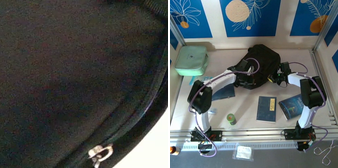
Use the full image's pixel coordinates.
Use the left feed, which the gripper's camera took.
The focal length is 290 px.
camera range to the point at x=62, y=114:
169 mm
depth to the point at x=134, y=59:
181 mm
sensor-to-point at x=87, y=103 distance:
176 mm
